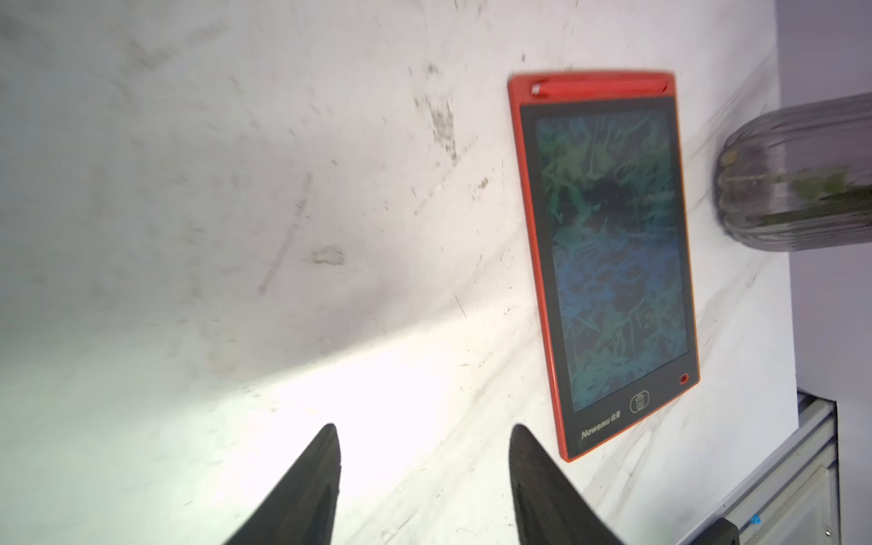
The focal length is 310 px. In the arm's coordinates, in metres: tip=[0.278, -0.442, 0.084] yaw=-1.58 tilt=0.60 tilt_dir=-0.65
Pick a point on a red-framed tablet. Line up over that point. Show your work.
Red-framed tablet: pixel (595, 123)
Where the gripper would land: (382, 377)
Error right in the picture ≈ 0.137 m
Error up in the picture ≈ 0.137 m
Picture right, in the arm's axes = (cos(yaw), sin(yaw)) = (cos(-1.58), sin(-1.58)) = (-0.009, -1.000)
Picture up, in the arm's axes = (-sin(yaw), cos(yaw)) = (1.000, -0.009)
Move = error right · picture right + error up · picture up = 0.137 · (-0.009, -1.000) + 0.137 · (1.000, -0.009) = (0.136, -0.138) m
Target = tip + move = (0.278, -0.442) + (0.136, -0.138) = (0.414, -0.580) m
Length of the move = √(0.136² + (-0.138)²) = 0.194 m
Lined up before moving (within 0.02 m)? 0.194 ≥ 0.02, so no
